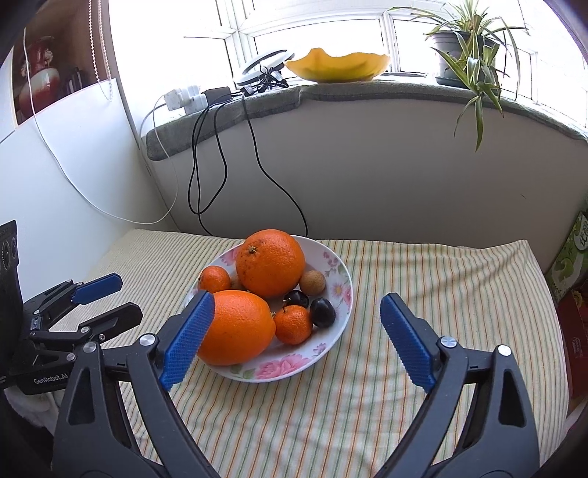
Check whether the distance from the camera to the longan located at <312, 282> exceeds 0.4 meters. Write 1 for yes and 0 for no. 0
the depth at the striped cloth located at <423, 265> in meters? A rough figure will do. Reply in plain English. Depth: 0.24 meters.
Less than 0.8 meters from the camera: is that where the surface at <214, 203> is? Write 1 for yes and 0 for no. 1
Is distance camera to the surface at <239, 100> smaller than 0.2 meters? Write 1 for yes and 0 for no. 0
What's the z-distance of the surface at <384, 66> from the camera in meters? A rough figure will do. Reply in plain English. About 0.30 meters from the camera.
Check whether the distance from the camera to the surface at <272, 361> is below 0.3 meters. Write 1 for yes and 0 for no. 1
Work out how far the surface at <225, 315> is from the camera's viewpoint. (Unit: meters) A rough figure will do. Reply in plain English. Looks like 0.15 meters.
